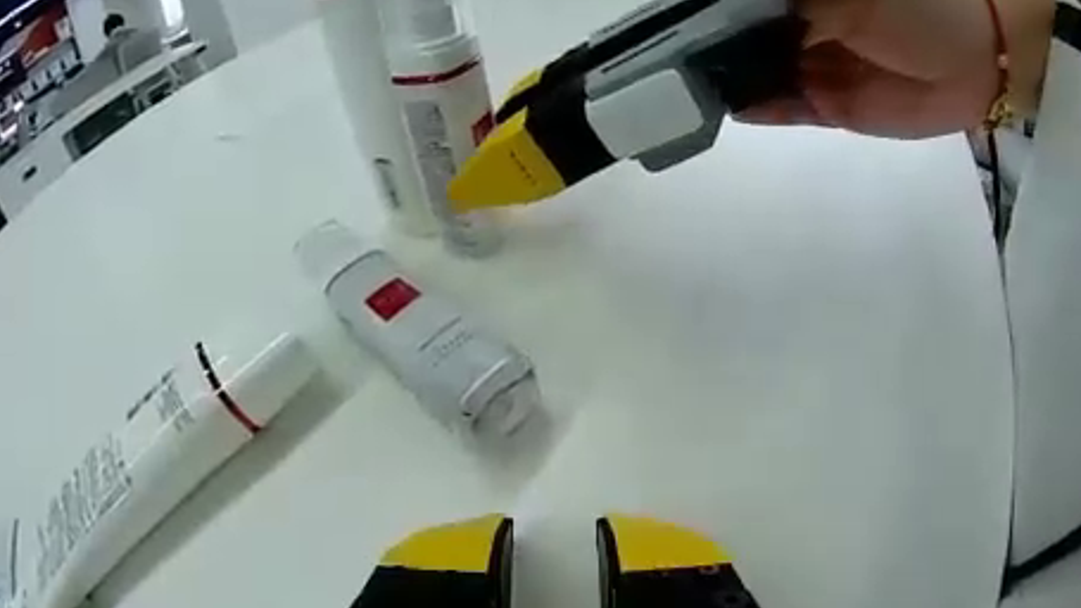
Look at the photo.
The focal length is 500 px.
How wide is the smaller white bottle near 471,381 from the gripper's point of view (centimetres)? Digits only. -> 2.7
